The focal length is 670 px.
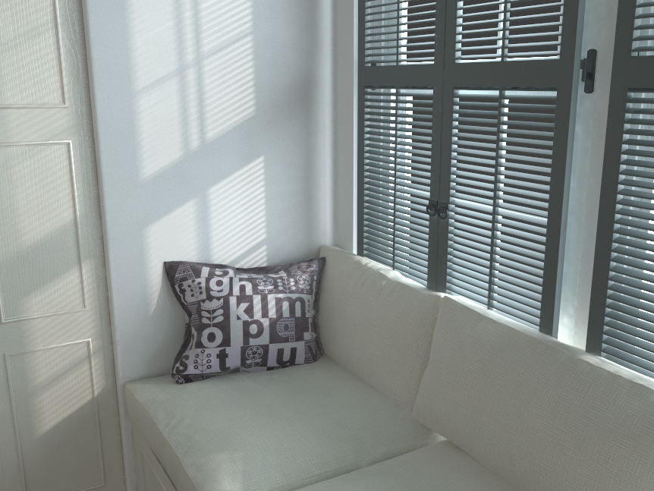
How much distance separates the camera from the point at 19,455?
2.06 metres

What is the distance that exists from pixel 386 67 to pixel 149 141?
0.74m

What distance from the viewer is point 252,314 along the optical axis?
6.89 ft

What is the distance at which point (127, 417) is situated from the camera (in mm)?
2177

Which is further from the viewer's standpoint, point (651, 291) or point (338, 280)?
point (338, 280)

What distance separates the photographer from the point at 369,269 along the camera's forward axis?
2117mm

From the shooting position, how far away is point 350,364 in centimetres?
210

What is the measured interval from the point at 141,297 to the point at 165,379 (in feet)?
0.87

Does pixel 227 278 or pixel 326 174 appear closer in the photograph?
pixel 227 278

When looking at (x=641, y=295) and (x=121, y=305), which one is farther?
(x=121, y=305)

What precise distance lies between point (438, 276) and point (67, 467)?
132 cm

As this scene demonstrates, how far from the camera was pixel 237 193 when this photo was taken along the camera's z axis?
7.24 ft

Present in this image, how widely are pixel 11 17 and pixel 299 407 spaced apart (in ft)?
4.30

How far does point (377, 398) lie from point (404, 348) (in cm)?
17

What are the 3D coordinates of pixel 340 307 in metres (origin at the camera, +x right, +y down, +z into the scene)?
(0.04, 0.20, 2.16)

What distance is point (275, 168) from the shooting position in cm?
225

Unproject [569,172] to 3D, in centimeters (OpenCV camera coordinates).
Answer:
(53, -16, 146)

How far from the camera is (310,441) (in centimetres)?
171

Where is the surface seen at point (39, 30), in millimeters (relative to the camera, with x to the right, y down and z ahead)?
(-784, -586, 1868)

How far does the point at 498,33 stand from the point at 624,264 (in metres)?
0.69

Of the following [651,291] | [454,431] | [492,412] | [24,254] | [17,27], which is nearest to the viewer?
[651,291]

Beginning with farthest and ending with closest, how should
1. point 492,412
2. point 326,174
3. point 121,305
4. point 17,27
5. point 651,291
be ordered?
point 326,174, point 121,305, point 17,27, point 492,412, point 651,291

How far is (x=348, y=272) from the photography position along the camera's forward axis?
2.19 metres
